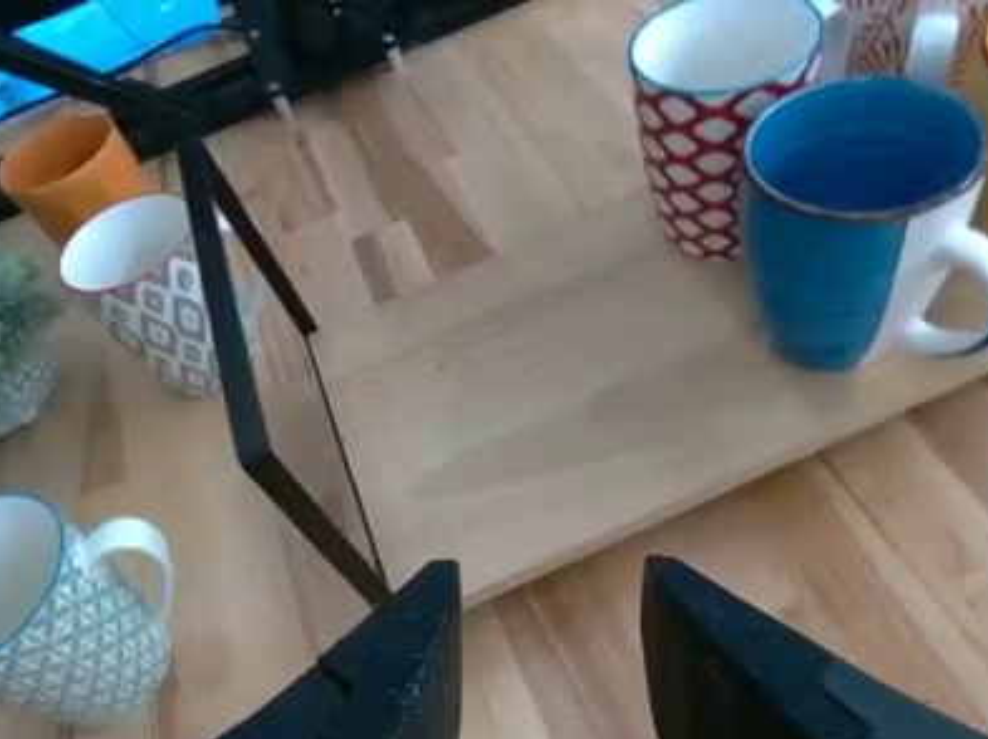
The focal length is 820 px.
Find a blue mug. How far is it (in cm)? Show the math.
Location: (868, 147)
Edge pixels: (863, 80), (894, 344)
Size in pixels = √((894 − 863)² + (344 − 80)²) = 266 px
True size ≈ 10.8 cm
Distance from the camera = focal length × true size ÷ size in pixels = 820 × 10.8 ÷ 266 = 33.3 cm
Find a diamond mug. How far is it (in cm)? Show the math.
Location: (23, 642)
Edge pixels: (10, 704), (54, 505)
Size in pixels = √((54 − 10)² + (704 − 505)²) = 204 px
True size ≈ 8.5 cm
Distance from the camera = focal length × true size ÷ size in pixels = 820 × 8.5 ÷ 204 = 34.2 cm
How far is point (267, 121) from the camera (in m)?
0.70
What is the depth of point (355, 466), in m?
0.41
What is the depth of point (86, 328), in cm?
59.6
